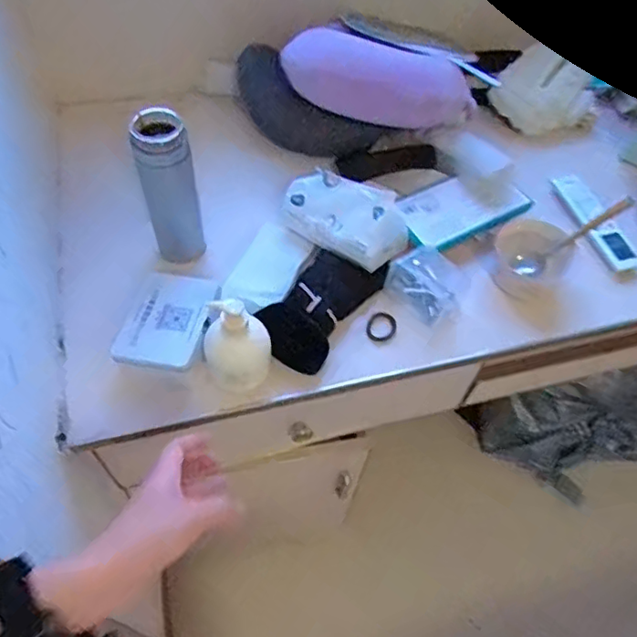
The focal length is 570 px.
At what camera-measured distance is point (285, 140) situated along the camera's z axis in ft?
3.072

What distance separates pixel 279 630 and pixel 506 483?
0.694m

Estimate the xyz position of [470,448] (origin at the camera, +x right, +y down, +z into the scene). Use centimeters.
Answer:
(40.3, 34.5, 151.2)

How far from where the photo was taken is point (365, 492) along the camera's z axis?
5.025 ft

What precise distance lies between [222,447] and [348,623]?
0.847 metres

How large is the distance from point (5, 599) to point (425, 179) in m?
0.789

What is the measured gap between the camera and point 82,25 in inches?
36.91

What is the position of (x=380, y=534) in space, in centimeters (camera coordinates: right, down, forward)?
(16.3, 57.0, 150.5)

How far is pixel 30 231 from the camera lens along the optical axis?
67.5 centimetres

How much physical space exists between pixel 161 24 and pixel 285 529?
120.0 cm

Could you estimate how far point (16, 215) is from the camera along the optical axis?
63.8cm

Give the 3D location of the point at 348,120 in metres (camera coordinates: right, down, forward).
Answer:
(0.047, -0.316, 0.907)

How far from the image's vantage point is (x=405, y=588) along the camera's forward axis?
4.784ft

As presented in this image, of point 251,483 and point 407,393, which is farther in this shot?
point 251,483

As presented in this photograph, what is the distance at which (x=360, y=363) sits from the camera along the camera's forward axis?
742 mm

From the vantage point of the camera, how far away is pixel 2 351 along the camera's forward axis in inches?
20.68

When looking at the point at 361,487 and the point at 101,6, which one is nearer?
the point at 101,6

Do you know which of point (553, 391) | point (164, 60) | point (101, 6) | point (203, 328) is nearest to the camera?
point (203, 328)

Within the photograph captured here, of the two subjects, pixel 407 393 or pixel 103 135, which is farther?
pixel 103 135

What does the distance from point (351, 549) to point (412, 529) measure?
0.548 ft

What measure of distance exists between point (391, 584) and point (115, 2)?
141.5cm

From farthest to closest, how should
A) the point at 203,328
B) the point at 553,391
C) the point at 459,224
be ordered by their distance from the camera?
the point at 553,391
the point at 459,224
the point at 203,328

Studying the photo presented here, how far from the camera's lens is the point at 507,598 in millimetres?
1380
